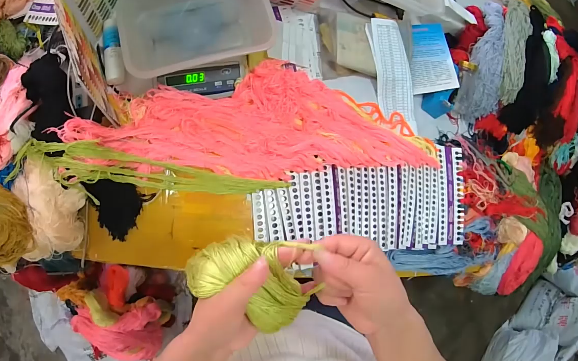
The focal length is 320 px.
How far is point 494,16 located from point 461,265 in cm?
72.4

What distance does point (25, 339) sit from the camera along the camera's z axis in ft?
2.97

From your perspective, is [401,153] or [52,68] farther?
[401,153]

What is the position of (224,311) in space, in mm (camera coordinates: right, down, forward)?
(-47, 103, 228)

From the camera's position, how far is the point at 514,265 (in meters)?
0.72

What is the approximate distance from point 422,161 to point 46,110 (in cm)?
80.5

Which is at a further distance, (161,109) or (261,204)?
(261,204)

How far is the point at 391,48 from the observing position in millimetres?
697

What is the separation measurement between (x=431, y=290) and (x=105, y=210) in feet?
4.78

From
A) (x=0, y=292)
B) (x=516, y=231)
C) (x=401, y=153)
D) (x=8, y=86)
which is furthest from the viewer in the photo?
(x=0, y=292)

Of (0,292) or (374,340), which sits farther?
(0,292)

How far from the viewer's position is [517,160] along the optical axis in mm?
789

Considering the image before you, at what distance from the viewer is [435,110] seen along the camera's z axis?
2.488 feet

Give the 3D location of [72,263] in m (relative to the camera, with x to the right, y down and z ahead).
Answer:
(-0.443, 0.178, 0.526)

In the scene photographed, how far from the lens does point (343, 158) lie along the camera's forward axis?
0.64 metres

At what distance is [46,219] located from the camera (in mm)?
428

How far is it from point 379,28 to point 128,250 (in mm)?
757

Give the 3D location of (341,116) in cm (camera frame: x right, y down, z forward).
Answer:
(11.7, -14.0, 67.6)

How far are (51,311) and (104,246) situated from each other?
84.1 cm

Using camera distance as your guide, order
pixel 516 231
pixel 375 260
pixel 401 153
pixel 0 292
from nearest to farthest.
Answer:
pixel 375 260, pixel 401 153, pixel 516 231, pixel 0 292

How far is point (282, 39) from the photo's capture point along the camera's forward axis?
2.114 feet

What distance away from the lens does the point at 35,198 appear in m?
0.42

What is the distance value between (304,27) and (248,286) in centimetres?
63.5
